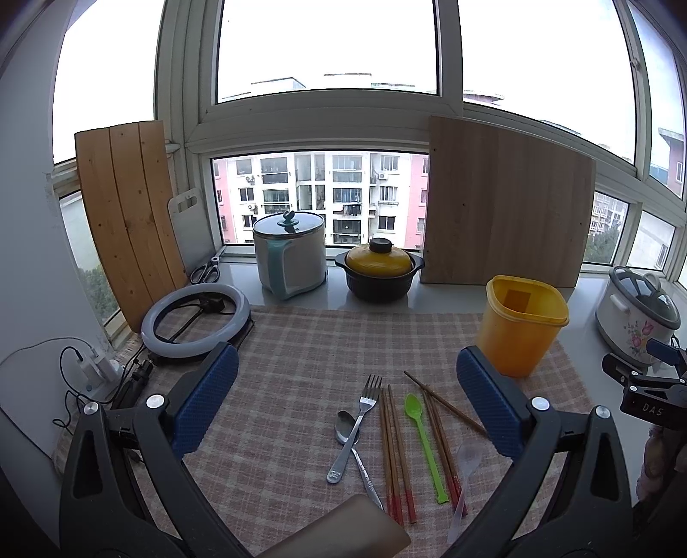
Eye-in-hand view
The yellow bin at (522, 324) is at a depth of 309 millimetres.
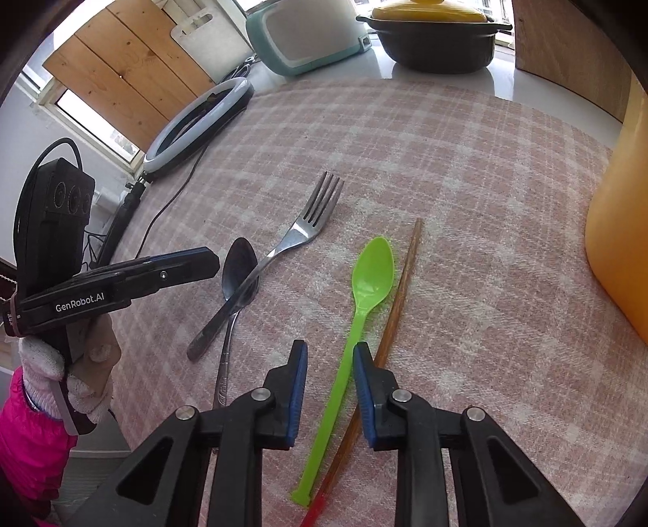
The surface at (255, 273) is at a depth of 172 millimetres.
